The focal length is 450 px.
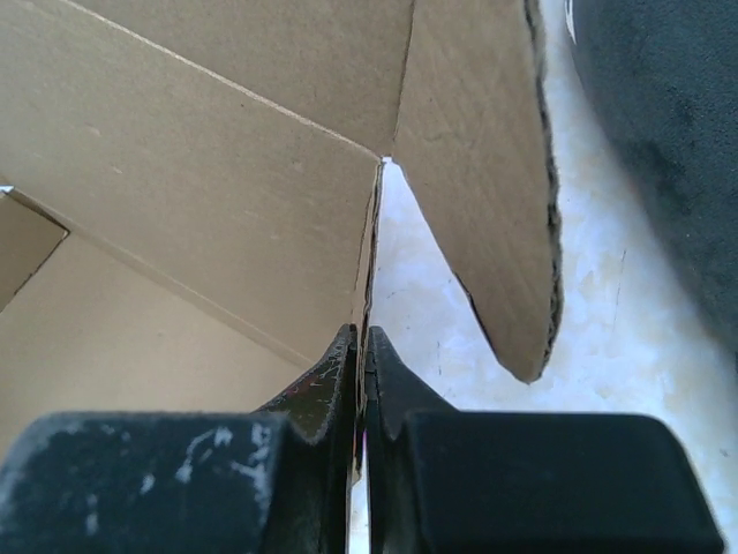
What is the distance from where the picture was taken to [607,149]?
367mm

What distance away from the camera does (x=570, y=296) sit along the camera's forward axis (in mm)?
334

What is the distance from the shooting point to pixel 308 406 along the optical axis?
0.271ft

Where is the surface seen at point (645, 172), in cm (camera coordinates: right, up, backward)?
(17.4, 6.8, -28.2)

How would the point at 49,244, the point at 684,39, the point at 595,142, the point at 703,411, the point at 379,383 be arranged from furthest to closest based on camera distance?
the point at 595,142 → the point at 49,244 → the point at 703,411 → the point at 684,39 → the point at 379,383

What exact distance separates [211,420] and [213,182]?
162 millimetres

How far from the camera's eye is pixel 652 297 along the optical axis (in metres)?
0.333

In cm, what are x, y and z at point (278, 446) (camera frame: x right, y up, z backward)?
(-0.7, -1.2, -3.2)

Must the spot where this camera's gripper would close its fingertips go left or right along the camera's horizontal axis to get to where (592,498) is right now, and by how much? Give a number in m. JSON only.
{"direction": "right", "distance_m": 0.019}

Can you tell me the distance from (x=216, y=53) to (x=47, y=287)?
0.970ft

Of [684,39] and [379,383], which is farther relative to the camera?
[684,39]

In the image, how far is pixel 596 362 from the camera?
1.050 ft

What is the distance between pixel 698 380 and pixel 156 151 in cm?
36.8

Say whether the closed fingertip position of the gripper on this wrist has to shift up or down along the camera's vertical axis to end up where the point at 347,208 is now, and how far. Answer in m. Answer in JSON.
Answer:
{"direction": "up", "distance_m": 0.044}

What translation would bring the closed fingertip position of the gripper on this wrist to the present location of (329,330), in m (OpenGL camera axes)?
(-0.017, -0.006, -0.088)

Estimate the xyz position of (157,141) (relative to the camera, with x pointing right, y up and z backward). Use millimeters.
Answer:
(-82, 54, -174)

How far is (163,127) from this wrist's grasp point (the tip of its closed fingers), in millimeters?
106

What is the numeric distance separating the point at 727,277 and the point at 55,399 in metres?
0.429

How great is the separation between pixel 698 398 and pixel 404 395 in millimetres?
322

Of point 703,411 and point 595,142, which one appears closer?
point 703,411

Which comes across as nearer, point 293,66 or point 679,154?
point 293,66

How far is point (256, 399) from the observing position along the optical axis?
31.1 centimetres

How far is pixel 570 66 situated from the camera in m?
0.390

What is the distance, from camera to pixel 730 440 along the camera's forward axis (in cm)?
30.5

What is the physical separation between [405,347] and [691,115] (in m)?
0.215

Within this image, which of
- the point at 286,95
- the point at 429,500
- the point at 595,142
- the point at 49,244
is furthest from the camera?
the point at 595,142

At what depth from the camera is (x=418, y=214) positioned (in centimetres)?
35.3
